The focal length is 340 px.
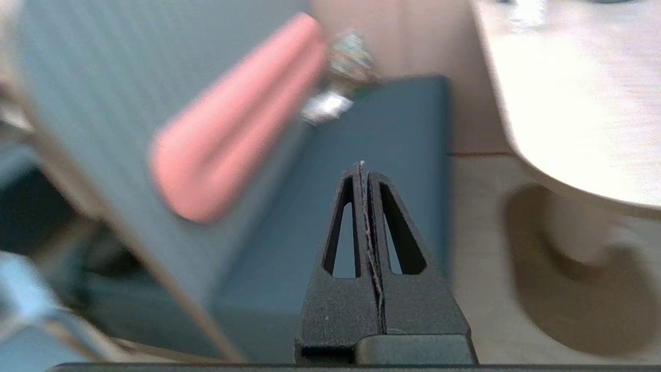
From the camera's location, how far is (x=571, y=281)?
42.34 inches

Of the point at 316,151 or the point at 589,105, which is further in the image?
the point at 316,151

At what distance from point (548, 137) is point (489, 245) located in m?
0.859

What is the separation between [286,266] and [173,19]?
583 mm

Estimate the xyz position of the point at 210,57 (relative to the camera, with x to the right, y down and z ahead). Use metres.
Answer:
(-0.285, -0.318, 0.800)

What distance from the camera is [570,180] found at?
1.346 ft

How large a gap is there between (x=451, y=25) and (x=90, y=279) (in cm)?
151.0

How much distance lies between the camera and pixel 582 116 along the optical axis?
51.0 cm

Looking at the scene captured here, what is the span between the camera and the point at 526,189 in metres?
1.427

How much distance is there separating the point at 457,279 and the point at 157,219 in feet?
3.197

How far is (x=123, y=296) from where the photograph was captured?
819 mm

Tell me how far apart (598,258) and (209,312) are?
111.7 cm

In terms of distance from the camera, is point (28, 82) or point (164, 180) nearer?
point (28, 82)

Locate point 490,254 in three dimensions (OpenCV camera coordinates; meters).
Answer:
(0.585, 0.235, 1.215)

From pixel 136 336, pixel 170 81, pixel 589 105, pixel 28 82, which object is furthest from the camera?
pixel 136 336

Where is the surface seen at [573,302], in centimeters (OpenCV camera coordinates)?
(75.2, 34.5, 102.3)

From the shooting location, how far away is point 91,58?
1.705ft

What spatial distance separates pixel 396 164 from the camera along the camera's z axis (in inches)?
39.14

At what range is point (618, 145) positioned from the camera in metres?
0.443

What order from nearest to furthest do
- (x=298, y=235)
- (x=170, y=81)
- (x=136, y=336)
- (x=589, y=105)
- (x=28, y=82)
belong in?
(x=28, y=82) → (x=589, y=105) → (x=170, y=81) → (x=298, y=235) → (x=136, y=336)

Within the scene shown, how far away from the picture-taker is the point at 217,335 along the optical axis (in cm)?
78.3

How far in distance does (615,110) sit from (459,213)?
0.933 m
